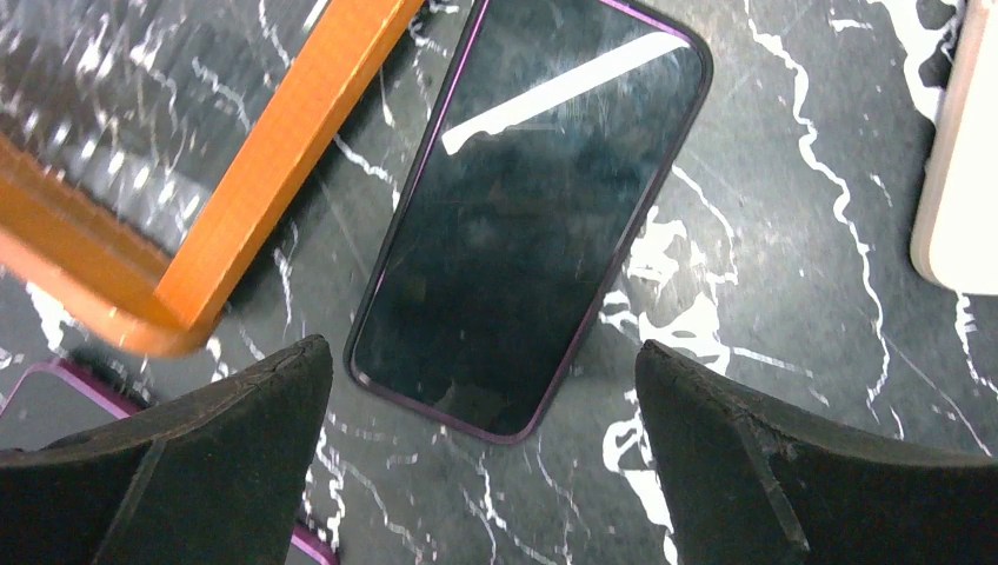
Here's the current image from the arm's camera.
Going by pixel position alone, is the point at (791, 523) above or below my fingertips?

In the 2D image, the point at (791, 523) is below the fingertips.

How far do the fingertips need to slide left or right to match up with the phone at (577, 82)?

It's 29mm right.

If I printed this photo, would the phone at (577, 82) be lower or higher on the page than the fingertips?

In the photo, the phone at (577, 82) appears higher than the fingertips.

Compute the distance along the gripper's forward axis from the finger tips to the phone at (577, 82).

Estimated 66mm.

